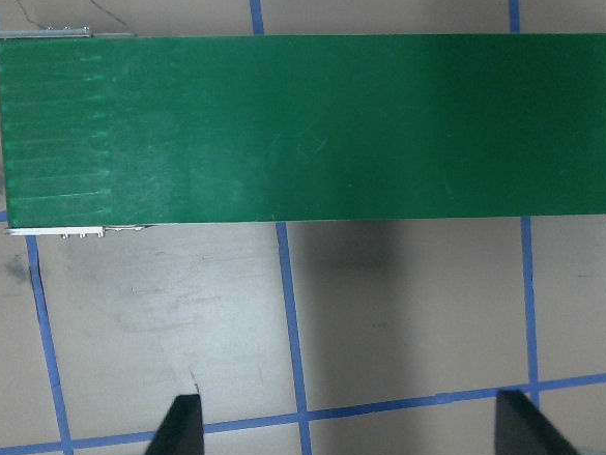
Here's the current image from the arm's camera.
[request] Estimate how far the spot at x=300, y=207 lies from the spot at x=200, y=291 in the physical scene. (Unit: mm)
[reply] roughly 151 mm
[request] Estimate how far the spot at x=230, y=235 lies from the spot at x=195, y=210 in the physical scene. (Unit: mm)
[reply] roughly 83 mm
[request] Estimate how far the spot at x=378, y=371 lies from the spot at x=69, y=57 in the physical scene. (Unit: mm)
[reply] roughly 400 mm
